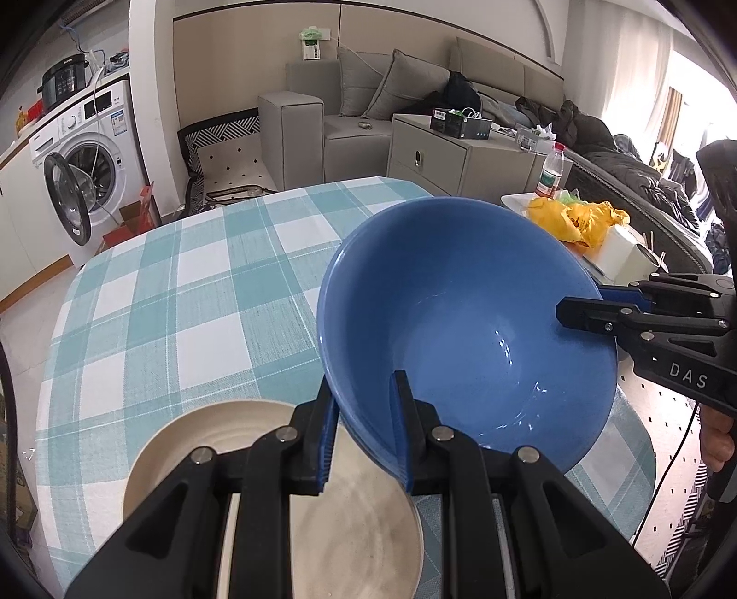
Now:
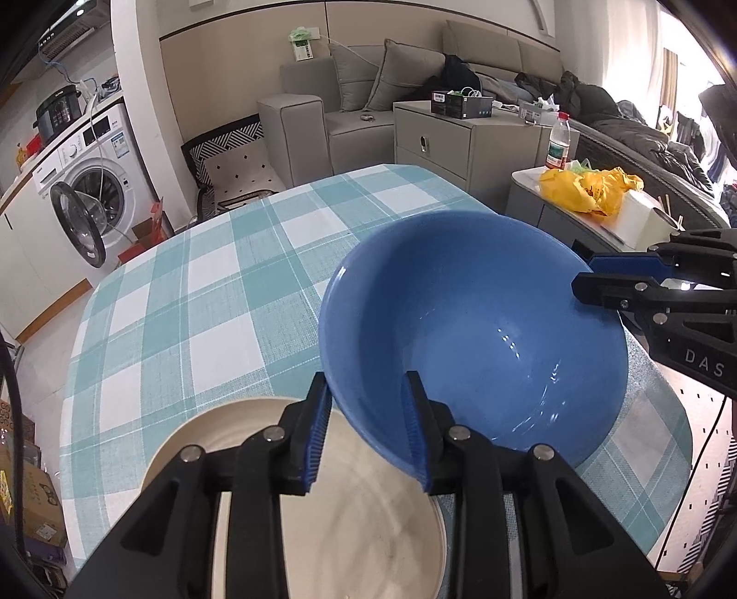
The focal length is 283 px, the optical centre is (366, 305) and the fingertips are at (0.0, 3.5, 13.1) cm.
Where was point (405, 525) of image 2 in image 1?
[382, 527]
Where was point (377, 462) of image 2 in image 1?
[358, 463]
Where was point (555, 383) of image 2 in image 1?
[537, 396]
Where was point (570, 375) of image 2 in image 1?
[552, 392]
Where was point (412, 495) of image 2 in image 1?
[389, 498]
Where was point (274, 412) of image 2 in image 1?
[263, 414]
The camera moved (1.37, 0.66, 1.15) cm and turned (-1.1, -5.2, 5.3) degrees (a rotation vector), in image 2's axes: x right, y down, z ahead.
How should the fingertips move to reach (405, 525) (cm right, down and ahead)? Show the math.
Same point in image 1: (382, 527)
Lens distortion: large, but it mostly cancels out here
Corrected for the turn = (382, 527) rotated by (1.1, 5.2, -5.3) degrees = (428, 517)
Parallax in x = 428 - 405 = 23 px
Pixels from centre = 428 - 366 = 62 px
Depth = (focal length × move right - pixels from centre × move ahead) / parallax = (283 × 1.37 - 62 × 1.15) / 23 = (387.71 - 71.3) / 23 = 316.41 / 23 = 13.8 cm
Right of the camera ≈ 2.5 cm
Down from the camera ≈ 13.8 cm
Offset = (right, down, depth) - fingertips = (2.5, 13.8, 13.8) - (0.0, 3.5, 13.1) = (2.5, 10.3, 0.7) cm
Between the fingers? no
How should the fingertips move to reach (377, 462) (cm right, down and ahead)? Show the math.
Same point in image 1: (358, 463)
Lens distortion: large, but it mostly cancels out here
Corrected for the turn = (358, 463) rotated by (1.1, 5.2, -5.3) degrees = (398, 455)
Parallax in x = 398 - 377 = 21 px
Pixels from centre = 398 - 366 = 32 px
Depth = (focal length × move right - pixels from centre × move ahead) / parallax = (283 × 1.37 - 32 × 1.15) / 21 = (387.71 - 36.8) / 21 = 350.91 / 21 = 16.7 cm
Right of the camera ≈ 0.7 cm
Down from the camera ≈ 10.4 cm
Offset = (right, down, depth) - fingertips = (0.7, 10.4, 16.7) - (0.0, 3.5, 13.1) = (0.7, 6.9, 3.6) cm
Between the fingers? no
